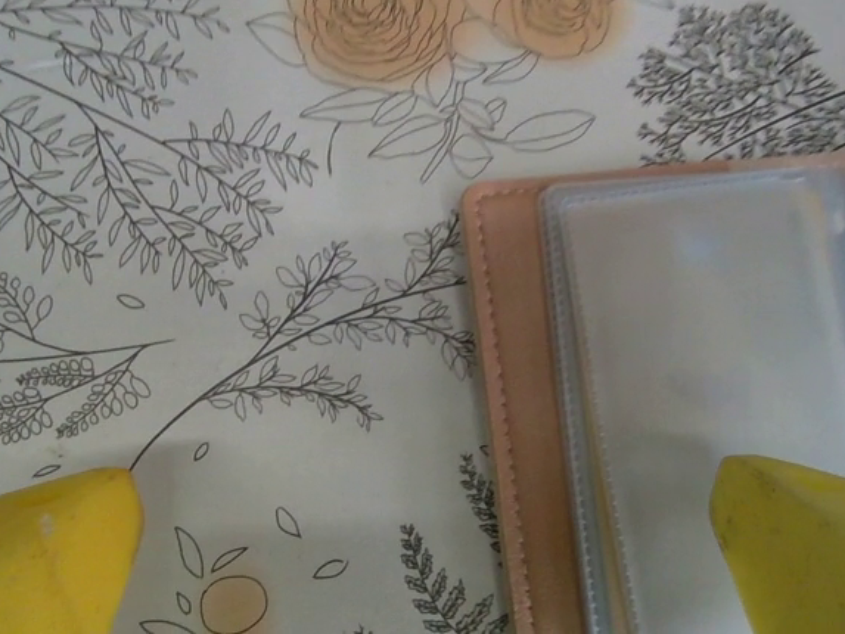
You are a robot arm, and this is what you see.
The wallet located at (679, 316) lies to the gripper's right.
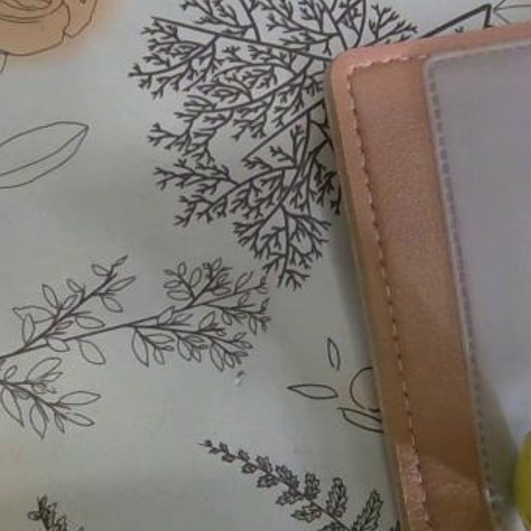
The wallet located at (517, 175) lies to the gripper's right.
